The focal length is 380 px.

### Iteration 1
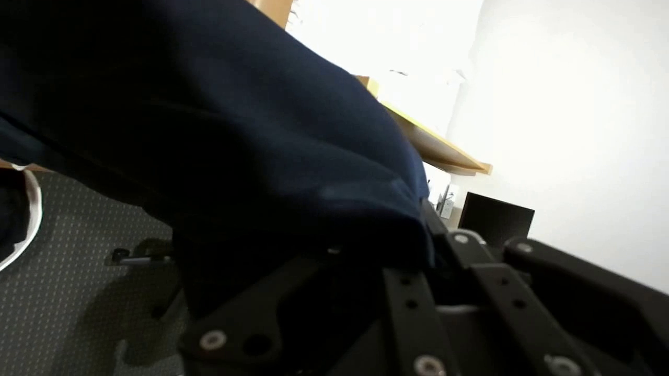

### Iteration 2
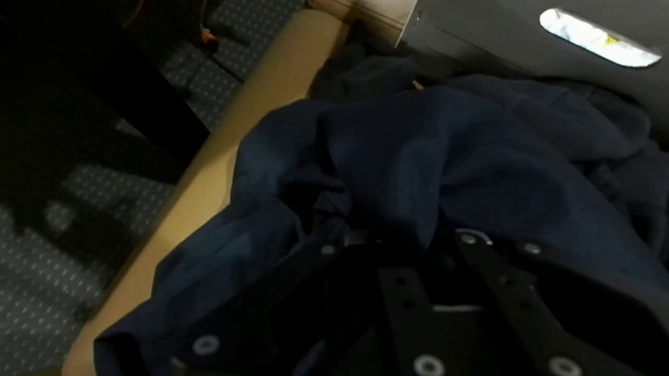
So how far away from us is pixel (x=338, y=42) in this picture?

Roughly 0.541 meters.

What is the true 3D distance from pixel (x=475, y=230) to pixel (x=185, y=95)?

Roughly 1.080 meters.

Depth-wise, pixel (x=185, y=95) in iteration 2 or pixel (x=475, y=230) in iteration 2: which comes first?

Pixel (x=475, y=230) in iteration 2.

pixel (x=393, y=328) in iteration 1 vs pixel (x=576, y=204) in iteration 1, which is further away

Pixel (x=576, y=204) in iteration 1.

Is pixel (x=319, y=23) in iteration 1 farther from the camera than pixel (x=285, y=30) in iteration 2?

Yes.

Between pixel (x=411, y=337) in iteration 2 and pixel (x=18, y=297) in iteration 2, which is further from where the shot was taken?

Pixel (x=18, y=297) in iteration 2.

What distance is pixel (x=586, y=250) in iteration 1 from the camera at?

Roughly 1.714 meters.

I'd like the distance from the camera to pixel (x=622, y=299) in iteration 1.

Roughly 0.097 meters.

